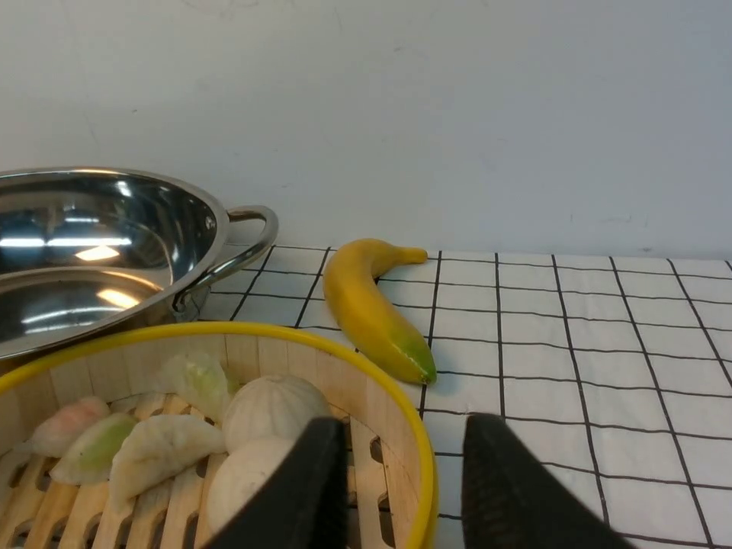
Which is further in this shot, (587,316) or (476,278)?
(476,278)

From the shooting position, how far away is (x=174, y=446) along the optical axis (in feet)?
1.053

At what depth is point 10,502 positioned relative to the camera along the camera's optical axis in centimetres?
31.4

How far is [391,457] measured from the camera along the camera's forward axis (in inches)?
13.24

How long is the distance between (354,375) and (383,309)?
0.110 metres

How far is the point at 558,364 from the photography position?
0.445 m

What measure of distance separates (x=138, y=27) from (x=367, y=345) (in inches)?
12.17

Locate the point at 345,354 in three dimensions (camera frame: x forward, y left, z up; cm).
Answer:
(35.1, 1.1, -4.1)

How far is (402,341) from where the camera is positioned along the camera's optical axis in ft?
1.392

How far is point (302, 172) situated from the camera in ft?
1.906

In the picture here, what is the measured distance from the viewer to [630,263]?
56.9 centimetres

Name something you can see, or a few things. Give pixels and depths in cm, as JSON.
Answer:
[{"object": "pot", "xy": [33, 305], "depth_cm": 51.8}]

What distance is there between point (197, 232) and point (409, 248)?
172 millimetres

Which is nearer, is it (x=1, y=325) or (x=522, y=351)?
(x=522, y=351)

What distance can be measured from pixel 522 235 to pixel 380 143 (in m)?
0.144

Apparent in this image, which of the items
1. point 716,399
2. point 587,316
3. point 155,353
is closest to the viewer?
point 155,353

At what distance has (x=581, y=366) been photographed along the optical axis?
1.453 feet

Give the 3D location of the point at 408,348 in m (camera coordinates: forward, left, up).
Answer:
(0.420, -0.026, -0.045)
